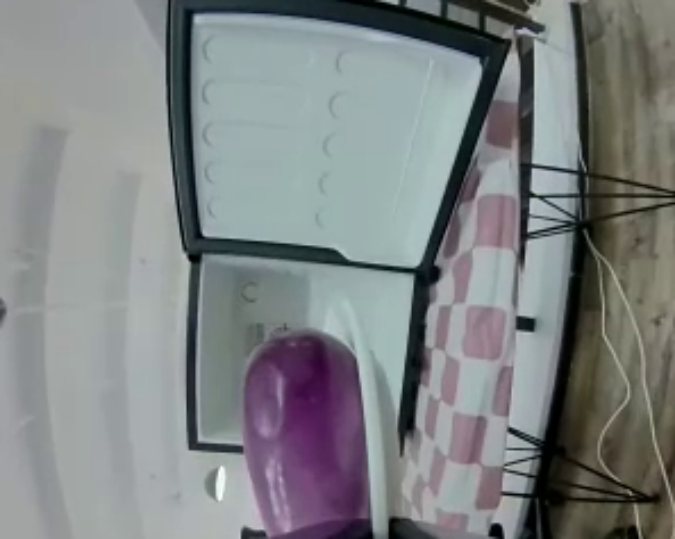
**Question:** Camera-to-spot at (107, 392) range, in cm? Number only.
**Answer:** 332

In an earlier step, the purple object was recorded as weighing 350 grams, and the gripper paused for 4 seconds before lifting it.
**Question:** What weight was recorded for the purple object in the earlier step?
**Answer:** The recorded weight was 350 grams.

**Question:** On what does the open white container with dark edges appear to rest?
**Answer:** On a pink and white checked cloth.

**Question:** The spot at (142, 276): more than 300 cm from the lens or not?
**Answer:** Yes

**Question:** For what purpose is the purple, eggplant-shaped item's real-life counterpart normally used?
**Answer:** An eggplant is normally cooked and eaten as a vegetable.

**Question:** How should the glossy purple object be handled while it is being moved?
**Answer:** Grip it gently but securely.

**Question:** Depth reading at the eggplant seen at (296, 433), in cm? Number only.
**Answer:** 10

